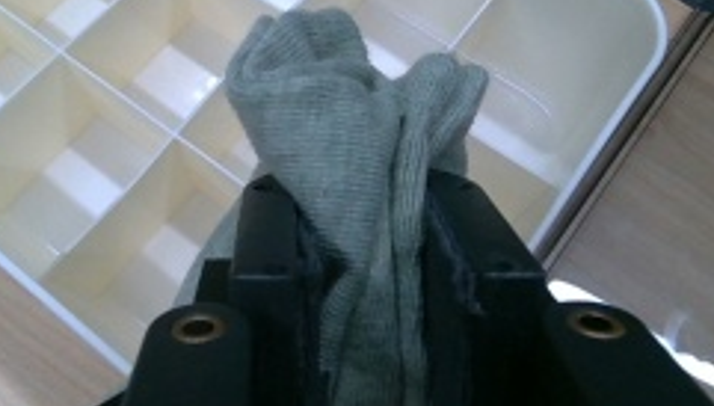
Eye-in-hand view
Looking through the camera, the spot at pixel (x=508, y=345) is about 2.9 inches away.
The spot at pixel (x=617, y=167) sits 11.0 inches from the camera.
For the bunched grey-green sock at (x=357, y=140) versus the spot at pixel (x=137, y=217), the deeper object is the spot at pixel (x=137, y=217).
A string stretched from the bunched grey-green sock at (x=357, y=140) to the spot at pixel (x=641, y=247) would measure 8.6 inches.
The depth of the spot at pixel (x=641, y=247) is 10.6 inches.
